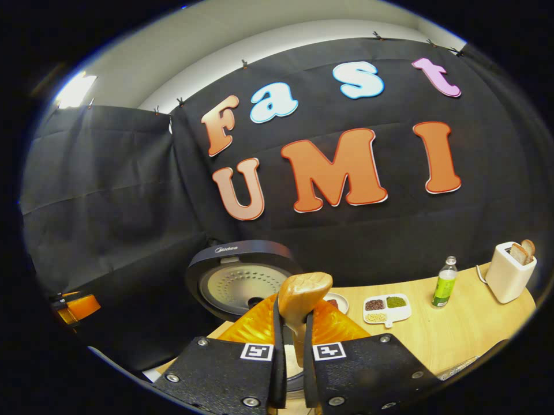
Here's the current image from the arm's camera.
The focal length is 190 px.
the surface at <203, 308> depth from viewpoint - 106.7 centimeters.
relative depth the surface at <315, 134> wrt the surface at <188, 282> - 38.2 centimeters.
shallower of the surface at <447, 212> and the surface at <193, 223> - The surface at <447, 212>.
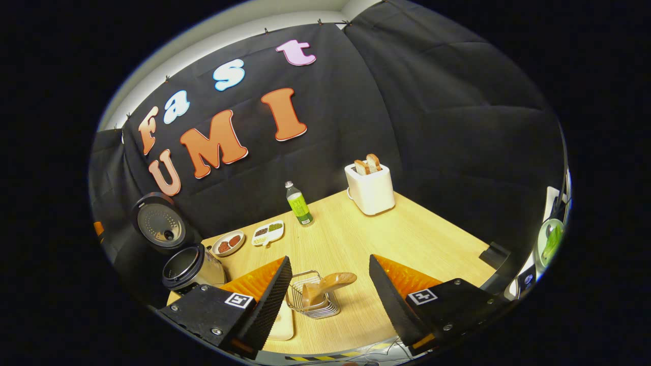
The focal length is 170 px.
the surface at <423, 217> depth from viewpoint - 41.5 centimeters.
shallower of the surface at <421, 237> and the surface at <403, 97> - The surface at <421, 237>.
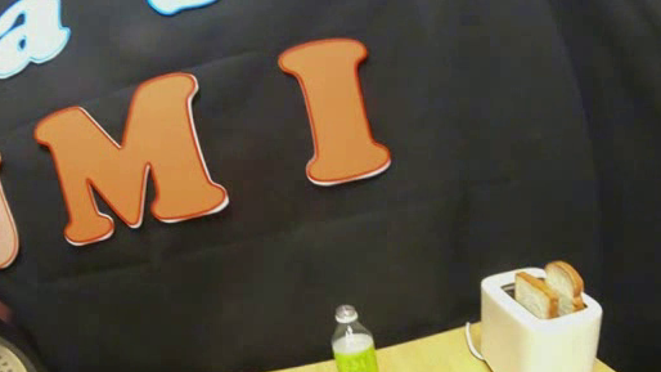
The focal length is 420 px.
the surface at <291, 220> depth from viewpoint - 76.5 centimeters.
